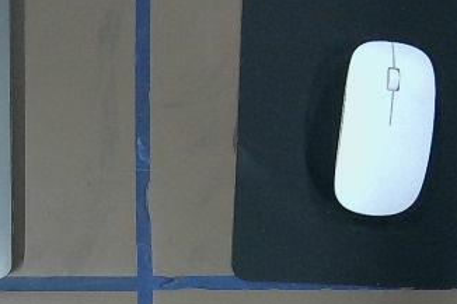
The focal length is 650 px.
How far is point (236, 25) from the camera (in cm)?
43.3
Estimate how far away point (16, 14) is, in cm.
43.2
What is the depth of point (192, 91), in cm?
43.5
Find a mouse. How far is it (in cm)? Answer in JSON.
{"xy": [384, 143], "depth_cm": 41.4}
